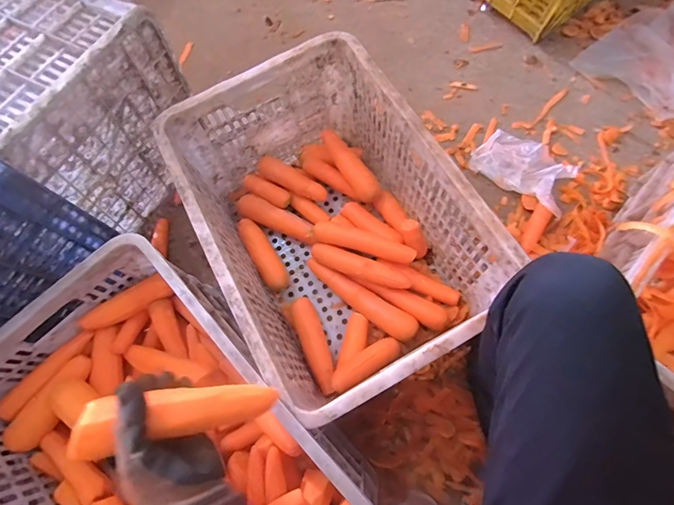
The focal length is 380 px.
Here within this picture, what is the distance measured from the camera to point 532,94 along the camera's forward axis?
0.893 meters

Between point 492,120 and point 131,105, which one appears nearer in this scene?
point 131,105

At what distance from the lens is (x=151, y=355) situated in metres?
0.567

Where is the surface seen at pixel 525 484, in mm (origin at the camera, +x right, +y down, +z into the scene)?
(163, 200, 329)

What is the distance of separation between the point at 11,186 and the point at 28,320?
179mm

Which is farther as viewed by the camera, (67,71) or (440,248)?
(440,248)

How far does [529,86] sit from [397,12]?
40.4cm

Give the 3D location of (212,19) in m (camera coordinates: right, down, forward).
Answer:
(-0.340, -0.638, 1.045)

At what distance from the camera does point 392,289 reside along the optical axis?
2.278ft

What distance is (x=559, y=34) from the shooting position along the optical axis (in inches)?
37.58

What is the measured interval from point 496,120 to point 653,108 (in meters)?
0.359

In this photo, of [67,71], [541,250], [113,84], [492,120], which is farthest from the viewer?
[492,120]

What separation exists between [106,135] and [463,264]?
2.063 ft

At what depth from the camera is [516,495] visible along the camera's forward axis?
1.084 feet

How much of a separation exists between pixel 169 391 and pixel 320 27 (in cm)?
98.2

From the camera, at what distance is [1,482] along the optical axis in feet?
1.581

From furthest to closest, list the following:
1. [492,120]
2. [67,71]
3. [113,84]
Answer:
[492,120], [113,84], [67,71]

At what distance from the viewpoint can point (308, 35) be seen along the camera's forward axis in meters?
1.007

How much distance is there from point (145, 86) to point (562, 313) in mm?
712

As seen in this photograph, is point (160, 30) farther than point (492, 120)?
No

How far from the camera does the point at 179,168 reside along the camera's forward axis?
569 mm

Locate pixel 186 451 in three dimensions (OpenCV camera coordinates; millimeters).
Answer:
(-131, 174, 333)

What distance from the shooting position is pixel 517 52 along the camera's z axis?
95.1 cm
